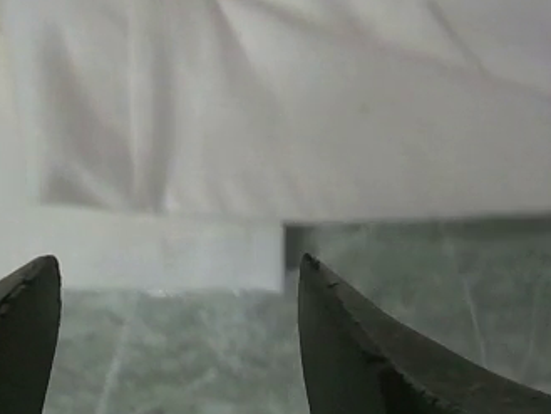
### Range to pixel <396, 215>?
Approx. 24cm

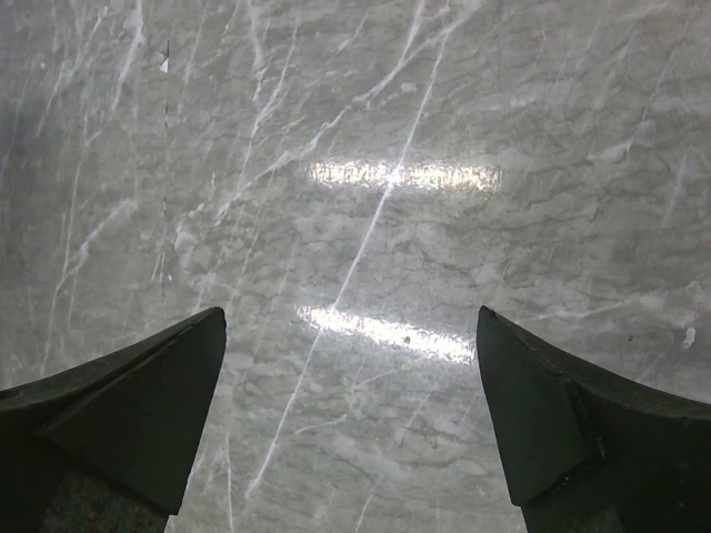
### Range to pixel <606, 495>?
Approx. 7cm

